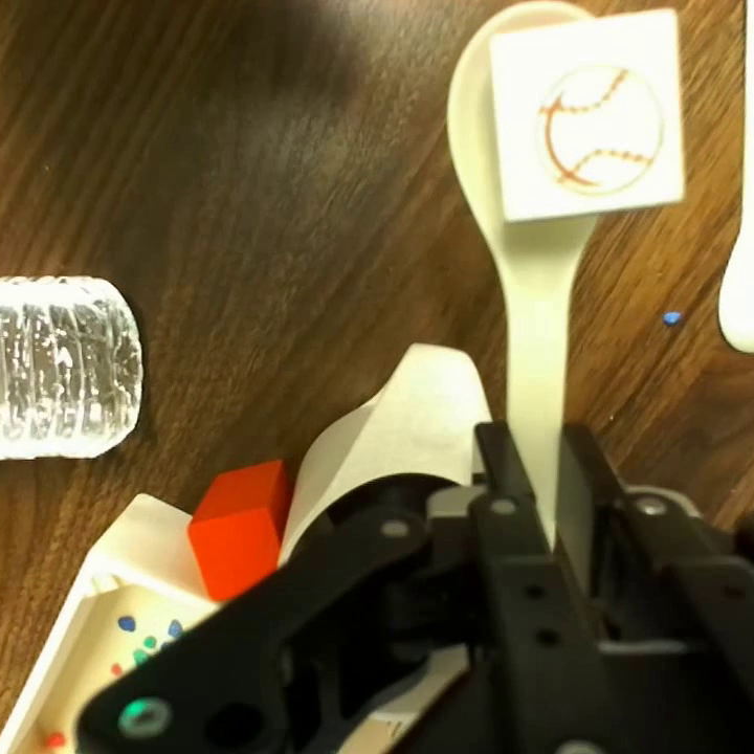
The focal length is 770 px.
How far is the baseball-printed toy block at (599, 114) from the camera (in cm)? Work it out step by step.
Physical size ≈ 3.0 cm
Edge pixels: (496, 125), (679, 106)
Apparent size = √((679 - 496)² + (125 - 106)²) = 184 px
Depth = focal length × physical size / apparent size = 770 × 3.0 / 184 = 12.6 cm
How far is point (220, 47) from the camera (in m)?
0.290
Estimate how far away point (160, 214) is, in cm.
30.1
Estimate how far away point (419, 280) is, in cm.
31.2
